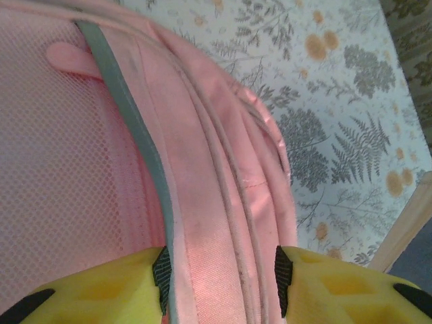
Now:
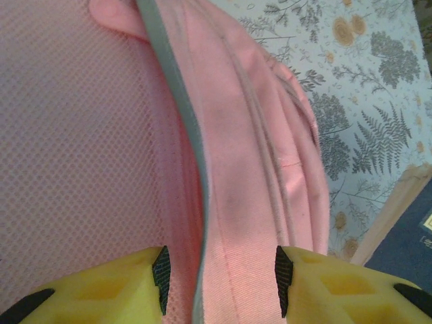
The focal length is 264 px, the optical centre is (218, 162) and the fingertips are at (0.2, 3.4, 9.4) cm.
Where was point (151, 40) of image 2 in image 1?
[105, 80]
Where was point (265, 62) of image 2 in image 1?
[229, 88]
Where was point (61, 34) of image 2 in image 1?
[17, 79]
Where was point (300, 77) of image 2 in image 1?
[274, 94]
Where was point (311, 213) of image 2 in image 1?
[279, 230]
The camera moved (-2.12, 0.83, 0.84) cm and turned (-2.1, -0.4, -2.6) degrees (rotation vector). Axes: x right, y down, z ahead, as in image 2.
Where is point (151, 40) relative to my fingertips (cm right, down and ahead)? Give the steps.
Same point in image 1: (105, 80)
Lens distortion: small
Without the rotation = (105, 80) rotated by (2.1, 0.4, 2.6) degrees = (110, 64)
Shift in x = 110 - 151 = -41 px
Pixels from centre = 110 - 218 = -108 px
Depth = (focal length * move right - pixels from centre * move ahead) / shift = (264 * (-2.12) - (-108) * 0.84) / (-41) = (-559.68 - (-90.72)) / (-41) = -468.96 / (-41) = 11.4 cm
Right of the camera = (x - centre x) * depth / focal length = (151 - 218) * 11.4 / 264 = -2.9 cm
Down from the camera = (y - centre y) * depth / focal length = (40 - 162) * 11.4 / 264 = -5.3 cm
From the fingertips = (right, down, depth) - fingertips = (-2.9, -5.3, 11.4) - (0.2, 3.4, 9.4) = (-3.1, -8.7, 2.0) cm
If I closed now, would that point be between the fingertips? no
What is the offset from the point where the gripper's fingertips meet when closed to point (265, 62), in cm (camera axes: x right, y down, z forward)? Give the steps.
Same point in image 1: (229, 88)
Lens distortion: small
Without the rotation = (229, 88) rotated by (2.1, 0.4, 2.6) degrees = (235, 78)
Shift in x = 235 - 265 = -30 px
Pixels from centre = 235 - 218 = 17 px
Depth = (focal length * move right - pixels from centre * move ahead) / shift = (264 * (-2.12) - 17 * 0.84) / (-30) = (-559.68 - 14.28) / (-30) = -573.96 / (-30) = 19.1 cm
Right of the camera = (x - centre x) * depth / focal length = (265 - 218) * 19.1 / 264 = 3.4 cm
Down from the camera = (y - centre y) * depth / focal length = (62 - 162) * 19.1 / 264 = -7.2 cm
From the fingertips = (right, down, depth) - fingertips = (3.4, -7.2, 19.1) - (0.2, 3.4, 9.4) = (3.2, -10.6, 9.7) cm
If I closed now, would that point be between the fingertips? no
